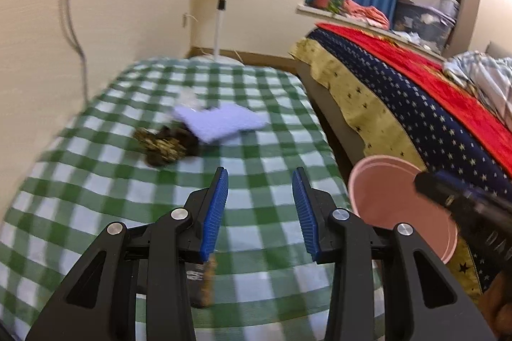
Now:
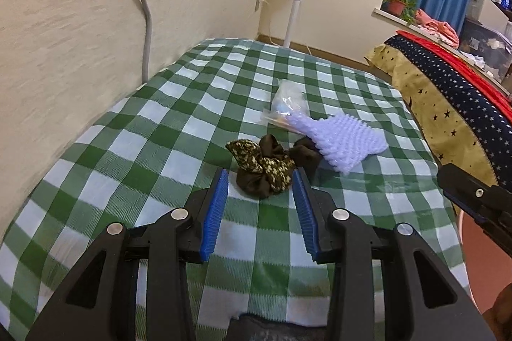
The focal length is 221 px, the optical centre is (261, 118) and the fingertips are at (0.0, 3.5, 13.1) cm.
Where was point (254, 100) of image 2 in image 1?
[163, 105]
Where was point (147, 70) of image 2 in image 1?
[89, 95]
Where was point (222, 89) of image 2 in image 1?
[140, 102]
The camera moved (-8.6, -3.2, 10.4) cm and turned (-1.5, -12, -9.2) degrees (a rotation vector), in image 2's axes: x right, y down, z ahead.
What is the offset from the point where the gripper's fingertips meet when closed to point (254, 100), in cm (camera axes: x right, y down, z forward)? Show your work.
In image 1: (163, 105)
Lens distortion: too large to triangulate
Depth ≈ 32.4 cm
Right of the camera = (x − centre x) × depth / focal length = (254 − 261) × 32.4 / 221 = -1.0 cm
Down from the camera = (y − centre y) × depth / focal length = (100 − 118) × 32.4 / 221 = -2.6 cm
From the fingertips = (right, down, depth) − fingertips = (-1.0, -2.6, 32.4) − (0.0, 3.5, 13.1) = (-1.0, -6.1, 19.3) cm
If I closed now, would that point be between the fingertips? no
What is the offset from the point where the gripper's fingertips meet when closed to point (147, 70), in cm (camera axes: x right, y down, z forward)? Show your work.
In image 1: (89, 95)
Lens distortion: too large to triangulate
Depth ≈ 30.1 cm
Right of the camera ≈ -17.3 cm
Down from the camera ≈ -7.3 cm
From the fingertips = (right, down, depth) − fingertips = (-17.3, -7.3, 30.1) − (0.0, 3.5, 13.1) = (-17.3, -10.8, 17.0) cm
If I closed now, would that point be between the fingertips? no
